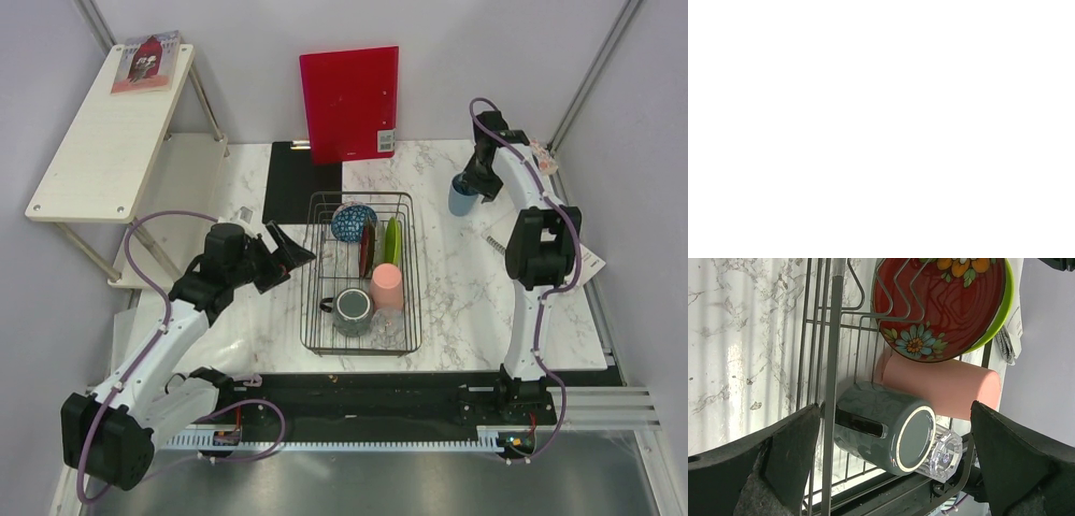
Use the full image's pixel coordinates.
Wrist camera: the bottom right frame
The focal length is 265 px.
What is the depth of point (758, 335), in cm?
24.5
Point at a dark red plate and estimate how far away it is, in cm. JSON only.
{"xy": [941, 288], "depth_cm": 29.1}
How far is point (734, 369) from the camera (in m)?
0.234
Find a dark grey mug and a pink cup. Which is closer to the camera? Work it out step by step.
Dark grey mug: at (880, 429), depth ≈ 24.5 cm
Pink cup: at (941, 388), depth ≈ 29.5 cm
Compare the depths: 24.5 < 29.5
Closer: dark grey mug
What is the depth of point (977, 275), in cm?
26.8
